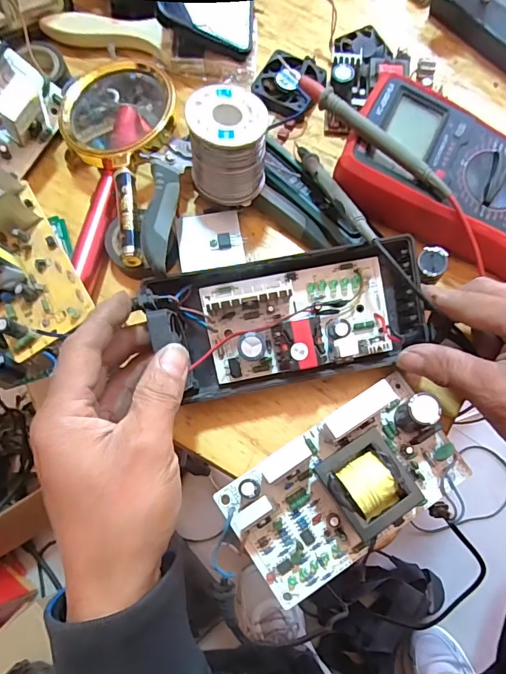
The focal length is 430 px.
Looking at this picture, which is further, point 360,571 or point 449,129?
point 360,571

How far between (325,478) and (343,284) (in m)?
0.14

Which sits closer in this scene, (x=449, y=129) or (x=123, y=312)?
(x=123, y=312)

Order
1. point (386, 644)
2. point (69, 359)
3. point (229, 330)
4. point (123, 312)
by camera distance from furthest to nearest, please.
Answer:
point (386, 644), point (229, 330), point (123, 312), point (69, 359)

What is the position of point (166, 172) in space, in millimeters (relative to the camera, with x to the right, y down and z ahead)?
(-58, -112, 333)

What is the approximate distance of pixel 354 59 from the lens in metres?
0.36

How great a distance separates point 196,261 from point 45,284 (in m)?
0.10

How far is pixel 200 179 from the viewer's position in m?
0.34

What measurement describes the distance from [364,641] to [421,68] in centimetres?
77.7

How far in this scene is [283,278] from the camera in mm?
310

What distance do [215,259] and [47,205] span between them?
5.75 inches

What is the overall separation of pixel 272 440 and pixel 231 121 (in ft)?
0.70

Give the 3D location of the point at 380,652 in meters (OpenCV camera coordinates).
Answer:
(0.211, 0.524, 0.625)

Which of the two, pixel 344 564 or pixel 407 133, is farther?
pixel 407 133

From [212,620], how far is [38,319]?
0.66 m

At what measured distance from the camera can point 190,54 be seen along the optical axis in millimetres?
414

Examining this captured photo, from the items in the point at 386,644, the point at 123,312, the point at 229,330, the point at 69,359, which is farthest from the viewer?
the point at 386,644

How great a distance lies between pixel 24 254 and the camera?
1.060 ft

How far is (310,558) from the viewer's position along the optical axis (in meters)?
0.27

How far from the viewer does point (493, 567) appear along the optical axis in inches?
27.69

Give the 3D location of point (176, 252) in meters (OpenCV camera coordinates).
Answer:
(-0.054, -0.059, 0.342)

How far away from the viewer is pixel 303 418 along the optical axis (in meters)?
0.30

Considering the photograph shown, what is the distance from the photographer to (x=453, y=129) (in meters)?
0.32
